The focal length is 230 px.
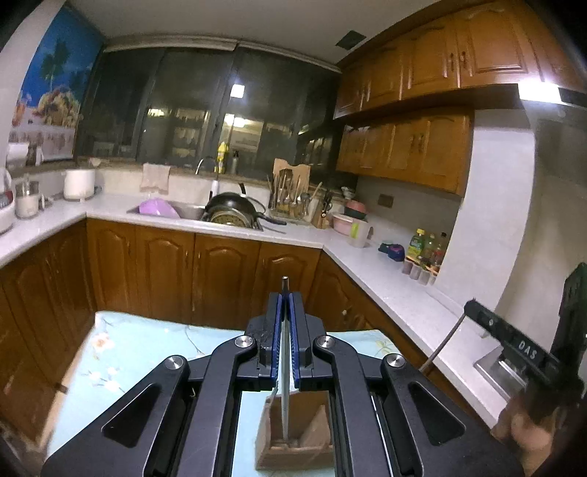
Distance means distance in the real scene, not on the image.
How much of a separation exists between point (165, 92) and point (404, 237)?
2122 millimetres

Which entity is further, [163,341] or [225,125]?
[225,125]

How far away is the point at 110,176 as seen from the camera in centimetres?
133.4

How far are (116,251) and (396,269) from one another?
1542 mm

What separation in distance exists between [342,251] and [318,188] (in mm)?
529

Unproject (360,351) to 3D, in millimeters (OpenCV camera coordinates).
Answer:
(204, 290, 521)

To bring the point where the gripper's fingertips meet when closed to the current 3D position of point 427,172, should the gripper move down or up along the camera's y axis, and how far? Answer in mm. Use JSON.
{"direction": "up", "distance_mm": 354}

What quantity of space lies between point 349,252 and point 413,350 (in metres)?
0.732

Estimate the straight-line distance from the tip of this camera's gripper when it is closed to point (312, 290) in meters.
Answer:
1.246

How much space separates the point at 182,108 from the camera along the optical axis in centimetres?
146.0

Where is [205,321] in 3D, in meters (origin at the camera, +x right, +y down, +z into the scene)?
(-0.478, 0.496, 1.290)

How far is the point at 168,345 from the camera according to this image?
411 millimetres

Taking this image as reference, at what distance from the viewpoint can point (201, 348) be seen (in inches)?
17.11

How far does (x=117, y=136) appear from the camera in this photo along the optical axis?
137.1 cm

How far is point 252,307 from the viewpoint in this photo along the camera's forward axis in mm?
1323

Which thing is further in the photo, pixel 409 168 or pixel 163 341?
pixel 409 168

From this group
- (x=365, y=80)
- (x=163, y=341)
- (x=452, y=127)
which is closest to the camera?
(x=163, y=341)

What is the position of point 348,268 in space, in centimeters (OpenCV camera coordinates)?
(29.6, 12.1, 97.8)

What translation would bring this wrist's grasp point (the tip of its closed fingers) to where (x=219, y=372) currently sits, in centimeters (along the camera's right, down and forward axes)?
(-1.9, 0.6, -7.0)

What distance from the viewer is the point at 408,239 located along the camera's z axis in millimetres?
1287

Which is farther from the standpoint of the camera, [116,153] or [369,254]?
[116,153]

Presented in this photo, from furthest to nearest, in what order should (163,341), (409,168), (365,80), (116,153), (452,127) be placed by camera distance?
(116,153) > (365,80) > (409,168) > (452,127) > (163,341)

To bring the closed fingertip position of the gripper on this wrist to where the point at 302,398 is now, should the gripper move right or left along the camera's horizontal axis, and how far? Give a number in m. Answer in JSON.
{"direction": "right", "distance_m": 0.025}

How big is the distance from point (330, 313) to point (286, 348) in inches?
41.31

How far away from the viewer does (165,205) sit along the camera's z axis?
1285 mm

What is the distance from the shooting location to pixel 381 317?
725 millimetres

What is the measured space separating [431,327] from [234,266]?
0.989 meters
